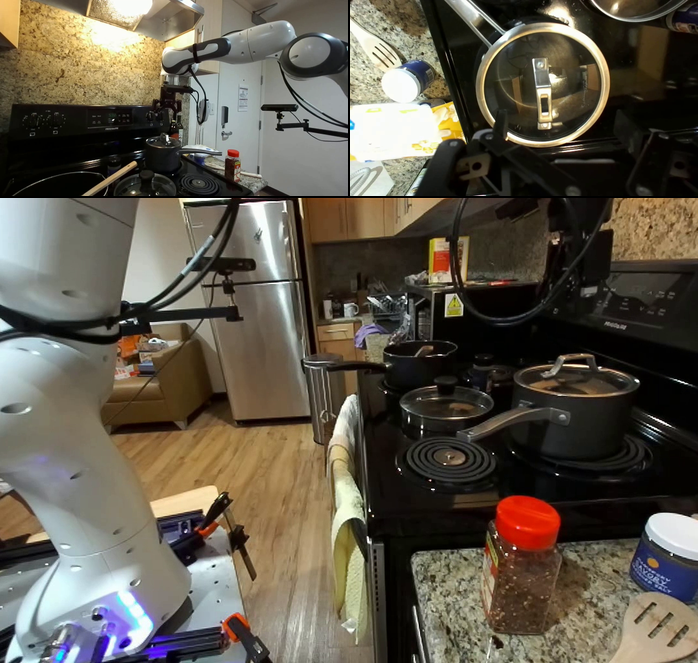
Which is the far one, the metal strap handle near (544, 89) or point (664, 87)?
Point (664, 87)
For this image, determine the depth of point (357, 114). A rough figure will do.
Roughly 43 cm
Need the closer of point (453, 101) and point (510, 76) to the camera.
Point (510, 76)
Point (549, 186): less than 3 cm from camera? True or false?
False
